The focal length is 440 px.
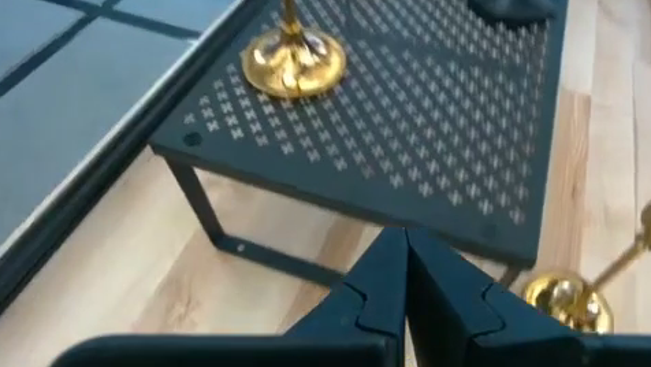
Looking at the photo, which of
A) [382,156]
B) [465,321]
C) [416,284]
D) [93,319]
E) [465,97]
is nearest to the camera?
[465,321]

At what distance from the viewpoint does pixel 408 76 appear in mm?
282

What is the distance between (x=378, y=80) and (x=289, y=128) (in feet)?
0.222

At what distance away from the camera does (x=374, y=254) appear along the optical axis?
3.40 inches

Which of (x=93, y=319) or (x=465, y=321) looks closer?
(x=465, y=321)

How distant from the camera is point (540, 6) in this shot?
1.007 ft

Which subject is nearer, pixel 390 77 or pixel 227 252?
pixel 390 77

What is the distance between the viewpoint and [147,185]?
41.7 cm

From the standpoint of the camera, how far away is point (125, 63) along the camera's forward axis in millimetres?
1799

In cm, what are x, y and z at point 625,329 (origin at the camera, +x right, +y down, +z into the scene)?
(22.7, 11.1, 31.6)

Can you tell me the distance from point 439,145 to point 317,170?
70 millimetres

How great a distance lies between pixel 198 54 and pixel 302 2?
198 mm

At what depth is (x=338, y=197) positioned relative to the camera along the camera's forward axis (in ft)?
0.750

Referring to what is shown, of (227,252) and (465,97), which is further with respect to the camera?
(227,252)

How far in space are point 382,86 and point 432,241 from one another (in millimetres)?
199

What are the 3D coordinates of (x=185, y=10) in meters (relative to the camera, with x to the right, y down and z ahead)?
(-0.621, -0.774, 2.012)

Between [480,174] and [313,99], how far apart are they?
0.359 feet

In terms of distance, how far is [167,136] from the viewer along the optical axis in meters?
0.262

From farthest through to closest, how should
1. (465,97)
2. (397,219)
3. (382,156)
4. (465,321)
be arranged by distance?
(465,97)
(382,156)
(397,219)
(465,321)

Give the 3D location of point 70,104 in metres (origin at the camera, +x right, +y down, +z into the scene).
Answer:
(-0.915, -0.285, 1.669)

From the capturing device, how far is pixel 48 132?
5.228 feet

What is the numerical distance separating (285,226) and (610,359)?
0.358 metres

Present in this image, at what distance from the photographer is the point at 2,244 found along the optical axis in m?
0.376
